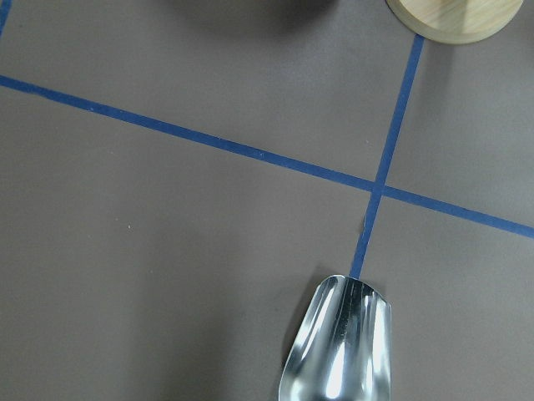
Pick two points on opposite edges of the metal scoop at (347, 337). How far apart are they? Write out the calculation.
True size: about 8.6 cm
Opposite edges: (295, 337), (390, 337)
Apparent size = 390 - 295 = 95 px
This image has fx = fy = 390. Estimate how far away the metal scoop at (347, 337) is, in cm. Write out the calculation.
Depth = focal length * true size / apparent size = 390 * 8.6 / 95 = 35.3 cm
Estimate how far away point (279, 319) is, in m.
0.364
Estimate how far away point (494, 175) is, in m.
0.375
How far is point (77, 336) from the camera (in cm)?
35.9
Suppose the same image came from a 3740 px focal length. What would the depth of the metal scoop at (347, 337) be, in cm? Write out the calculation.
Depth = focal length * true size / apparent size = 3740 * 8.6 / 95 = 338.6 cm
